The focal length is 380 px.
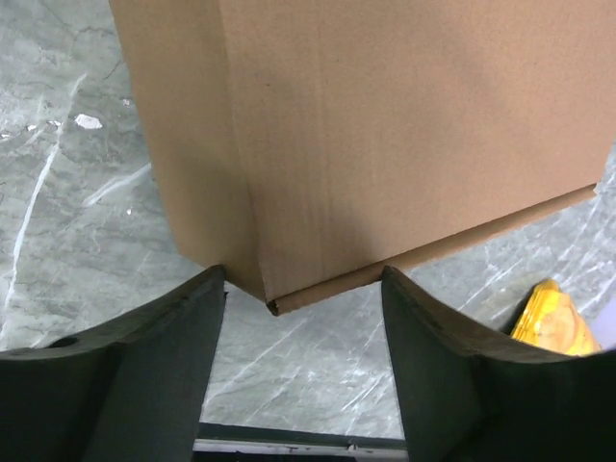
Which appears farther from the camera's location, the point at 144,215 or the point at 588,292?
the point at 588,292

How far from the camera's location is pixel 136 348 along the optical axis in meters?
0.077

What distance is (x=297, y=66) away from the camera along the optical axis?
9.6 cm

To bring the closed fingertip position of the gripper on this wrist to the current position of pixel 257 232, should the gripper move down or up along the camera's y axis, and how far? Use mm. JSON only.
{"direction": "up", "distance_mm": 17}

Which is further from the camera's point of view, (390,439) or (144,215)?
(390,439)

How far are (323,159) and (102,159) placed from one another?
0.093m

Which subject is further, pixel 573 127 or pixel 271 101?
pixel 573 127

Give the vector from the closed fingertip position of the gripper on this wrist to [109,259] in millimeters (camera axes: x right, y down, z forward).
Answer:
(-84, -5, 14)

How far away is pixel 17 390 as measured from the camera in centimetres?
5.0

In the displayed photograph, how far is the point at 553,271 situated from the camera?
338mm

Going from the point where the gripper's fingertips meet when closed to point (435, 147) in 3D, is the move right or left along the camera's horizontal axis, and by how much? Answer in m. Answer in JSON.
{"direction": "right", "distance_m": 0.047}

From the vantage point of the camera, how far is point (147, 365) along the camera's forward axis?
0.269 feet

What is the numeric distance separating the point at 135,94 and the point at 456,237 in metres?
0.137

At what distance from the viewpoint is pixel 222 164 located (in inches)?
4.27

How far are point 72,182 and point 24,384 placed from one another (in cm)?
11.8

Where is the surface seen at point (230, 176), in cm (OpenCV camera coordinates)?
(-2.4, -1.5, 10.8)

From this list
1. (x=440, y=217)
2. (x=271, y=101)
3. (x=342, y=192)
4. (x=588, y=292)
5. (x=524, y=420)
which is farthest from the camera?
(x=588, y=292)

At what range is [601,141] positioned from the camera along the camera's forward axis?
0.177m

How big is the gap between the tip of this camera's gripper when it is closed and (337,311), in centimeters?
9.6

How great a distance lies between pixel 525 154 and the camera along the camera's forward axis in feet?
0.507

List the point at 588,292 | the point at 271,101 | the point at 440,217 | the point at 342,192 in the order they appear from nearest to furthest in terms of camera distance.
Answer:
the point at 271,101 → the point at 342,192 → the point at 440,217 → the point at 588,292

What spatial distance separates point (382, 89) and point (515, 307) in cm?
29.5

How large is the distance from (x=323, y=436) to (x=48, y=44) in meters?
0.291

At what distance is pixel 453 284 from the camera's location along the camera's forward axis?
10.98 inches

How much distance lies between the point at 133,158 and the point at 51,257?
5.3 centimetres

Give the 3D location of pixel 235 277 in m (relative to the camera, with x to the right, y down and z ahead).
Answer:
(-0.029, 0.018, 0.137)

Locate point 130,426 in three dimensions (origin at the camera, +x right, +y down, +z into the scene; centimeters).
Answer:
(-3.7, 4.0, 7.5)
